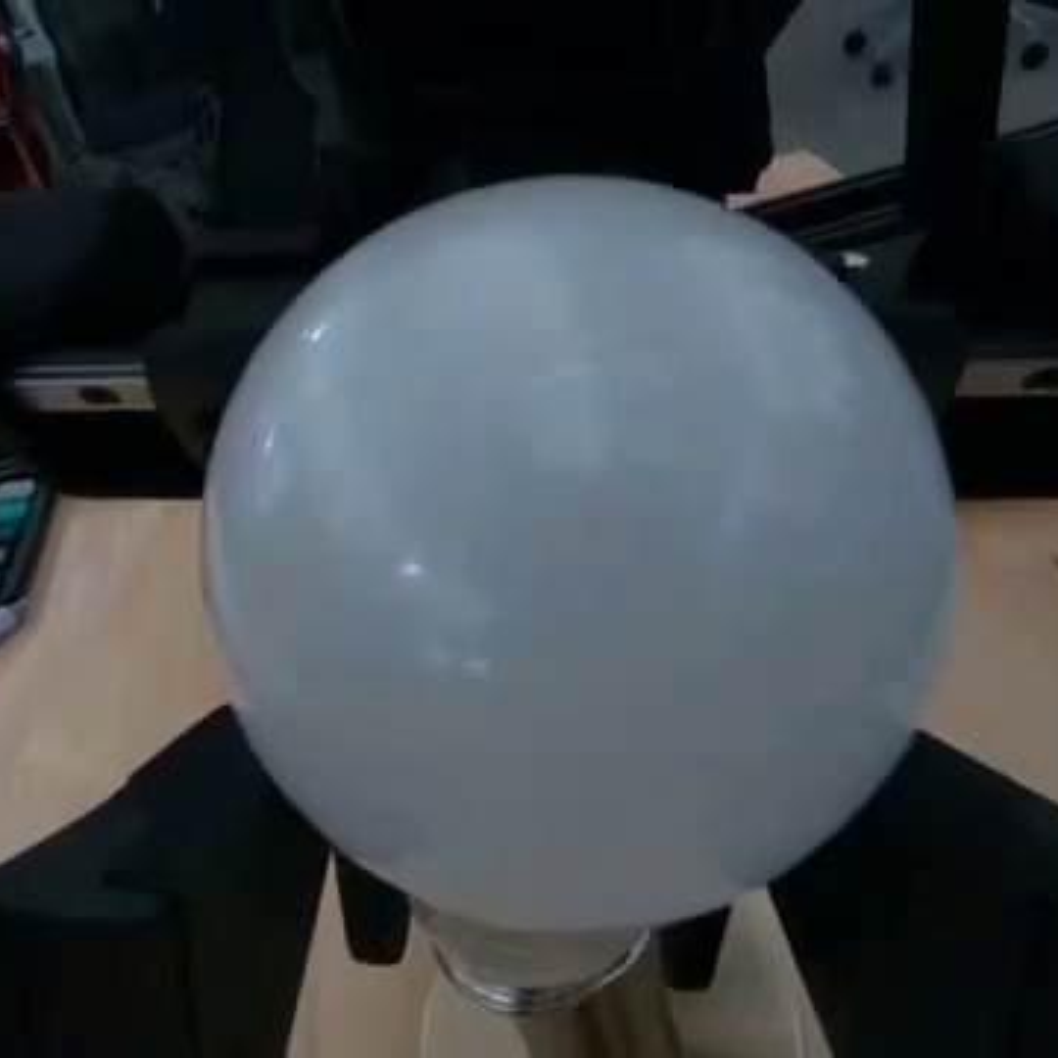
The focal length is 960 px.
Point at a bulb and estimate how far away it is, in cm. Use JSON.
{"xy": [577, 501], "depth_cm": 5.7}
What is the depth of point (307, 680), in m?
0.06
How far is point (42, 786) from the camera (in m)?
0.36
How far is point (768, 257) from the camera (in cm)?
6.4
